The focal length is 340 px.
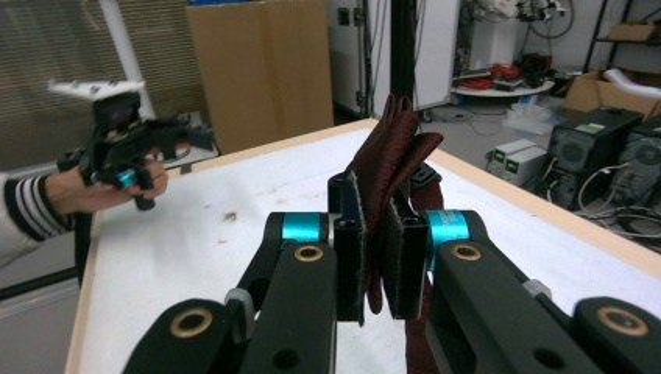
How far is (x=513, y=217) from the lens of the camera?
42.6 cm

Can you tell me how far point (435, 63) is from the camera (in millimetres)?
2472

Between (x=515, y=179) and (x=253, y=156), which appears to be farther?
(x=515, y=179)

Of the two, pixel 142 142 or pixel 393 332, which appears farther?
pixel 142 142

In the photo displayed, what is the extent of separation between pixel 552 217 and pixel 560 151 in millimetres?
1227

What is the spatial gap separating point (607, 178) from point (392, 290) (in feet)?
5.966

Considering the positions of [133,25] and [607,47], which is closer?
[133,25]

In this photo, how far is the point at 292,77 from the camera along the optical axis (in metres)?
1.999

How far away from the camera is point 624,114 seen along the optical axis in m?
1.462

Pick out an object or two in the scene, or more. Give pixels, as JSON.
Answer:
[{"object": "cloth", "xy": [393, 141]}]

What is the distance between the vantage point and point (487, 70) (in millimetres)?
2821

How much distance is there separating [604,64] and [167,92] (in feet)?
11.046

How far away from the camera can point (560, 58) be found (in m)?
2.955

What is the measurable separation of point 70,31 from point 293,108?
1.279 meters

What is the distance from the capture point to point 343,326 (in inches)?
12.13

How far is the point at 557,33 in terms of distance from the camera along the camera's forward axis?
9.558 feet

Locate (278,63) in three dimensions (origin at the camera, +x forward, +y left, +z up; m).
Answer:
(1.928, 0.298, 0.702)

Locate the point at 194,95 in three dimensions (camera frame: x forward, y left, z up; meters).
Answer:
(2.325, 0.939, 0.623)
